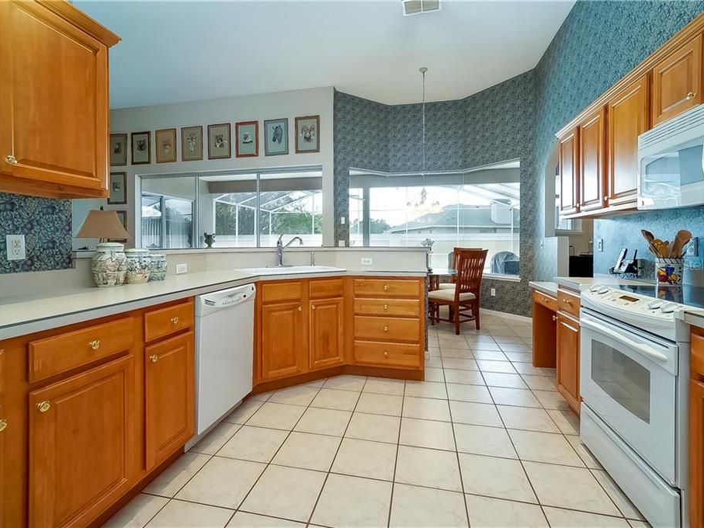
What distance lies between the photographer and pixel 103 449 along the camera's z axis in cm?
129

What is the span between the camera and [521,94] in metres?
4.75

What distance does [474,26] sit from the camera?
345 cm

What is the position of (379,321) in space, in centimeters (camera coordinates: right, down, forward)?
(24, 49, 287)

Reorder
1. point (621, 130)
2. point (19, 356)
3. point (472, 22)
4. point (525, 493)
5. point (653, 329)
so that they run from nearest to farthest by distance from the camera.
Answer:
point (19, 356), point (653, 329), point (525, 493), point (621, 130), point (472, 22)

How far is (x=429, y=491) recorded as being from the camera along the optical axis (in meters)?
1.57

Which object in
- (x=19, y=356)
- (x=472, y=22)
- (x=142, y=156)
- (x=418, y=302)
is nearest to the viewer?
(x=19, y=356)

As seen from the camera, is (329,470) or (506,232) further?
(506,232)

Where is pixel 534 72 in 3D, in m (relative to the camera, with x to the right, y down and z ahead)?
(2.46, -2.58, 4.59)

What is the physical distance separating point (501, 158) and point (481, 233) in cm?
133

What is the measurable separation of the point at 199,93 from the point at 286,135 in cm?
135

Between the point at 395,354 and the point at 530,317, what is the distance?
299 cm

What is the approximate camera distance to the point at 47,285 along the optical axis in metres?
1.65

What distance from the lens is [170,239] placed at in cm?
518

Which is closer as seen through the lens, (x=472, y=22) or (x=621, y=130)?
(x=621, y=130)

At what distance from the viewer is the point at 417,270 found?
2921 mm

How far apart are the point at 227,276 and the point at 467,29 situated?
3.44 m

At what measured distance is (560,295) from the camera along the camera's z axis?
7.57 ft

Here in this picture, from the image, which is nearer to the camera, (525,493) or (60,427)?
(60,427)

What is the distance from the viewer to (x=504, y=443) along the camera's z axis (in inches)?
76.7

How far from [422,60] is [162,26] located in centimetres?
281

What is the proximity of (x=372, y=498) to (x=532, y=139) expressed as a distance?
4935mm

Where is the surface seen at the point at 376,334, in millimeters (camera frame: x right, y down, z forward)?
(211, 595, 2884)
